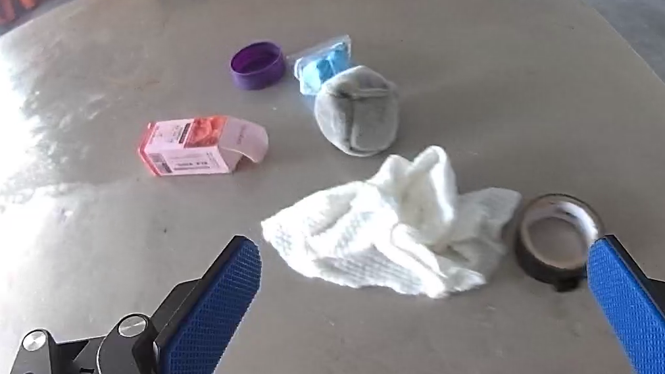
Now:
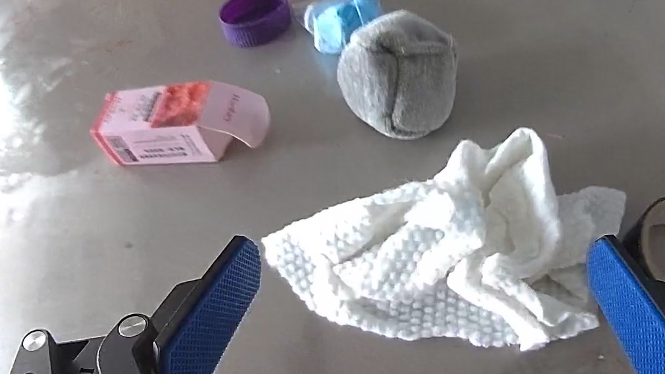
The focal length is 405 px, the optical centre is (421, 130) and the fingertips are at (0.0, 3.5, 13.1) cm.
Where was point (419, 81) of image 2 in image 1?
[368, 116]
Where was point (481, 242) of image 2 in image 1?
[398, 220]
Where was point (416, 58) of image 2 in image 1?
[365, 100]
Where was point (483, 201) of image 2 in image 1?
[402, 194]
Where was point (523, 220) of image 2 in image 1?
[430, 208]
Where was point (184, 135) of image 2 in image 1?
[208, 153]
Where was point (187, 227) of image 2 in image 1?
[208, 217]
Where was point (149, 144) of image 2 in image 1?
[182, 159]
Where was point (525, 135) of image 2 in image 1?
[434, 151]
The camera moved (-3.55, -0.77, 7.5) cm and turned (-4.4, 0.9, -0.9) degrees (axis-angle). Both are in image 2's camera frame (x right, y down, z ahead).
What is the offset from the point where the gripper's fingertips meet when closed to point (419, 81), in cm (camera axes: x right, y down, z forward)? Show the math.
In image 1: (368, 116)
Lens distortion: small
Corrected for the turn = (368, 116) rotated by (4.4, -0.9, 0.9) degrees = (362, 84)
Shift in x = 362 - 419 = -57 px
Pixels from centre = 362 - 421 = -59 px
Depth = (focal length * move right - pixels from centre * move ahead) / shift = (405 * (-3.55) - (-59) * 7.5) / (-57) = (-1437.75 - (-442.5)) / (-57) = -995.25 / (-57) = 17.5 cm
Right of the camera = (x - centre x) * depth / focal length = (419 - 421) * 17.5 / 405 = -0.1 cm
Down from the camera = (y - centre y) * depth / focal length = (81 - 130) * 17.5 / 405 = -2.1 cm
From the fingertips = (right, down, depth) - fingertips = (-0.1, -2.1, 17.5) - (0.0, 3.5, 13.1) = (-0.1, -5.6, 4.4) cm
Would closing now pinch that exact spot? no
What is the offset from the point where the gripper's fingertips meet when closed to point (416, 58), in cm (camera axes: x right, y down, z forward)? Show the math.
In image 1: (365, 100)
Lens distortion: small
Corrected for the turn = (365, 100) rotated by (4.4, -0.9, 0.9) degrees = (359, 67)
Shift in x = 359 - 416 = -57 px
Pixels from centre = 359 - 421 = -62 px
Depth = (focal length * move right - pixels from centre * move ahead) / shift = (405 * (-3.55) - (-62) * 7.5) / (-57) = (-1437.75 - (-465)) / (-57) = -972.75 / (-57) = 17.1 cm
Right of the camera = (x - centre x) * depth / focal length = (416 - 421) * 17.1 / 405 = -0.2 cm
Down from the camera = (y - centre y) * depth / focal length = (58 - 130) * 17.1 / 405 = -3.0 cm
From the fingertips = (right, down, depth) - fingertips = (-0.2, -3.0, 17.1) - (0.0, 3.5, 13.1) = (-0.2, -6.5, 4.0) cm
Would closing now pinch that exact spot? no
